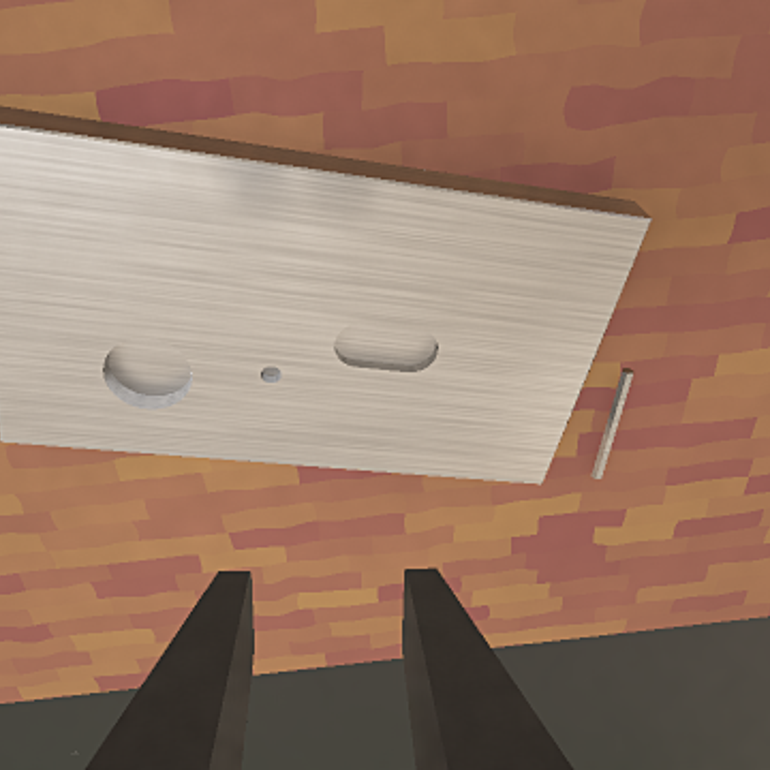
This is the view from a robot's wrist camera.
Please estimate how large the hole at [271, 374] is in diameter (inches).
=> approx. 0.2 in
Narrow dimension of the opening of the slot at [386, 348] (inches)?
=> approx. 0.5 in
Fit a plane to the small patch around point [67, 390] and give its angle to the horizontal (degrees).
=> approx. 0 deg
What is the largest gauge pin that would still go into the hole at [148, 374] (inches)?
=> approx. 0.8 in
